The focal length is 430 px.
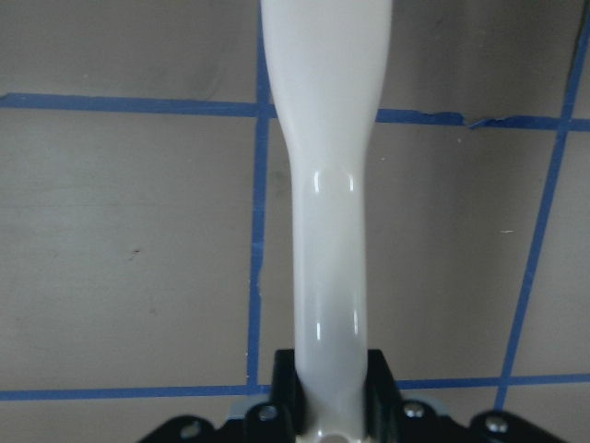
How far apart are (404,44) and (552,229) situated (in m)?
0.202

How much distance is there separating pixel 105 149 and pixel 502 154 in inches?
11.91

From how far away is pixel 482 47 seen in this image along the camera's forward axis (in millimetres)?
312

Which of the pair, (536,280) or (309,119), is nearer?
(309,119)

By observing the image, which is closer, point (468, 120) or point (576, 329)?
point (468, 120)

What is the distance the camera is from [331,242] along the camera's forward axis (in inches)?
5.03

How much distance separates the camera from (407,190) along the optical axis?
339mm

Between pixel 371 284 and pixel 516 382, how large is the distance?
18.5 cm

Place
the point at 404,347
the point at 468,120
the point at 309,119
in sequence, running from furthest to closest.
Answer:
the point at 404,347 > the point at 468,120 > the point at 309,119

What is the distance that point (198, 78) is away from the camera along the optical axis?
0.298 metres

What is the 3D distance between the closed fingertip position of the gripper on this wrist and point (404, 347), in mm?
244

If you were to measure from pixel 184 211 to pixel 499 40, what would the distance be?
266mm

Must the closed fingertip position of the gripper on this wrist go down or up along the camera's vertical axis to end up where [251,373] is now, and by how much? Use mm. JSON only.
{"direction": "down", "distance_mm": 76}

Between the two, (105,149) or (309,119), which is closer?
(309,119)

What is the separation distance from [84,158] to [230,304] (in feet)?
0.516

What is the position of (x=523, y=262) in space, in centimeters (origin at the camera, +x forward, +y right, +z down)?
(36.9, 19.3, 3.8)

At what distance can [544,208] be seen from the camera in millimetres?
356

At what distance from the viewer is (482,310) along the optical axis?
38.0 centimetres

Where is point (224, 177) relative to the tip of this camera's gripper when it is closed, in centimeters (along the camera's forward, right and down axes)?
(16.1, -6.8, -9.1)

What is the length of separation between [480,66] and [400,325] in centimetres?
22.0

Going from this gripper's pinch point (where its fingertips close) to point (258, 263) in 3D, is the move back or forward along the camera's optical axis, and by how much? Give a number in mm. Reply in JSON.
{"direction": "forward", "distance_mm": 185}

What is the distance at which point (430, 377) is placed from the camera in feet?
1.297

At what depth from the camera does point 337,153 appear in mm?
127

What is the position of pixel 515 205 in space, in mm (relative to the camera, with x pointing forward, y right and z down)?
(352, 178, -11)

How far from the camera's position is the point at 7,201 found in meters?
0.310

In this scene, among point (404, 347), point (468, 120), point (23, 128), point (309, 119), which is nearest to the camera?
point (309, 119)

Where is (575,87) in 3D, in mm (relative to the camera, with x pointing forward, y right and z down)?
(327, 212, -101)
